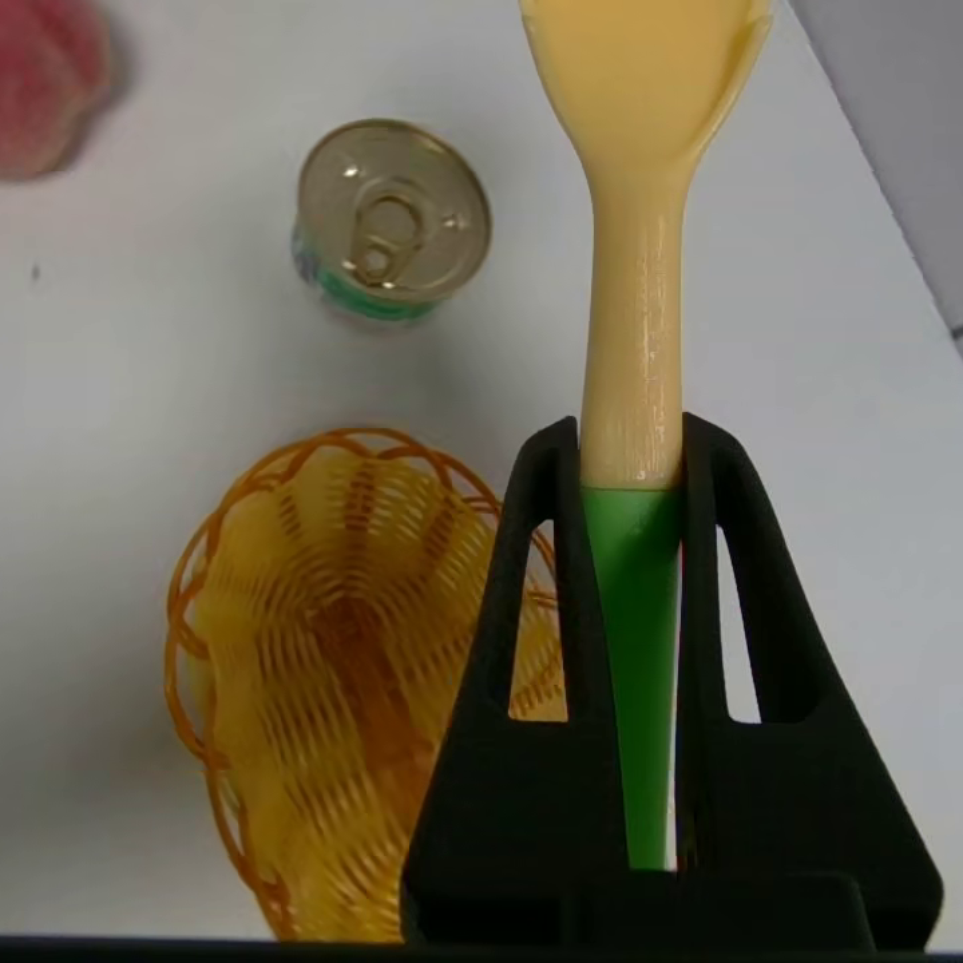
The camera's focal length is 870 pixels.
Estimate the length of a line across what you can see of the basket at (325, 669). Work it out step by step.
Real size ≈ 12.7 cm
Opposite edges: (252, 892), (366, 429)
Apparent size = sqrt((366 - 252)^2 + (892 - 429)^2) = 477 px
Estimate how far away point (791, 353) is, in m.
0.409
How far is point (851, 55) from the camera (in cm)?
42.5
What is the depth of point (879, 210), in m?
0.450
